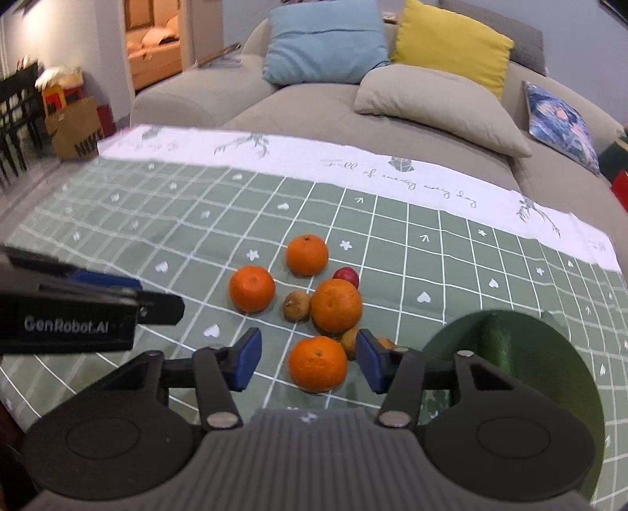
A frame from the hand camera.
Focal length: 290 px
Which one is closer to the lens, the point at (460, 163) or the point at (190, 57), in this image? the point at (460, 163)
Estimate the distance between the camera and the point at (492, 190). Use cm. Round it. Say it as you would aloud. forty-six centimetres
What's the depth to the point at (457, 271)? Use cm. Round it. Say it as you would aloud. thirty-two centimetres
